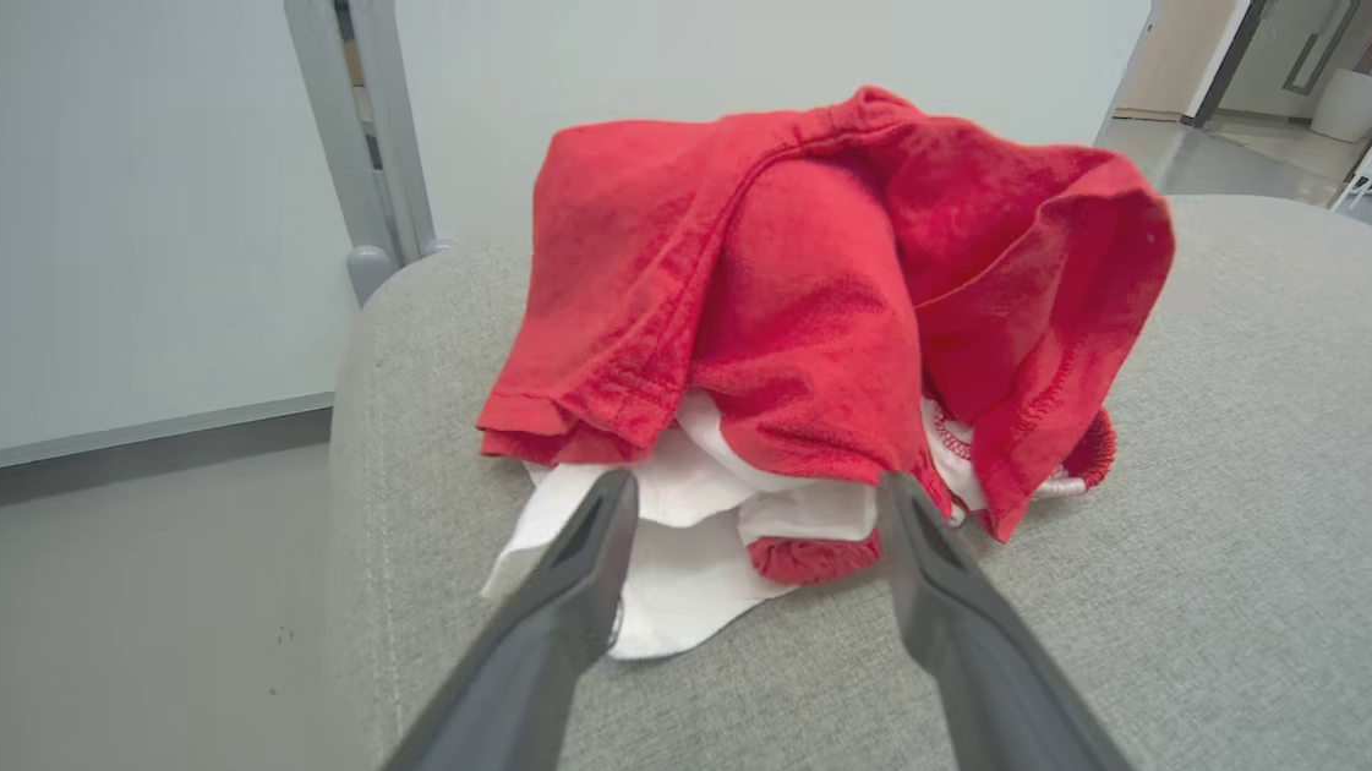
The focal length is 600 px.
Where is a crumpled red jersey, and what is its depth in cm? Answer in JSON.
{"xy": [809, 279], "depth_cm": 15.2}
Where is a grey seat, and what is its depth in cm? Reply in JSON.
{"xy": [1300, 488], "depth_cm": 24.6}
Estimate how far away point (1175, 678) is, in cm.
17.3
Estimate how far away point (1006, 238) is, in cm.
16.8
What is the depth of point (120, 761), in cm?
42.9
